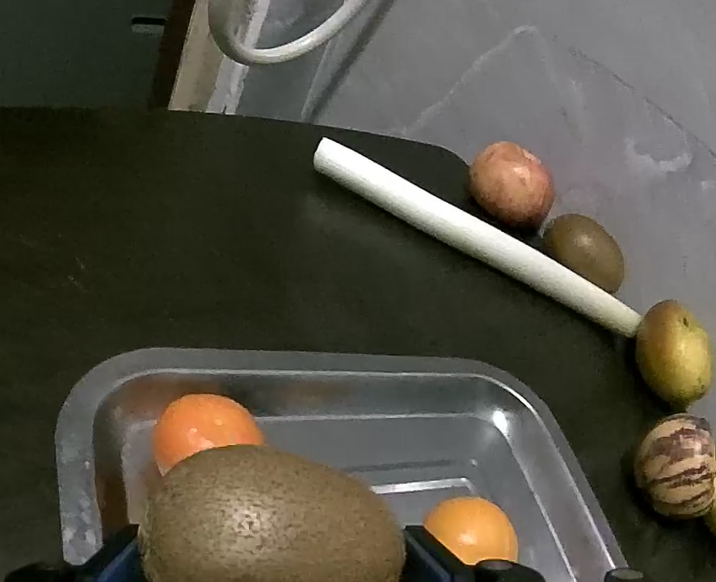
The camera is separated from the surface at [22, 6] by 75.8 cm.
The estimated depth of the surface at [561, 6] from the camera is 43.2 cm.
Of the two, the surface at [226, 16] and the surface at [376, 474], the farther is the surface at [226, 16].
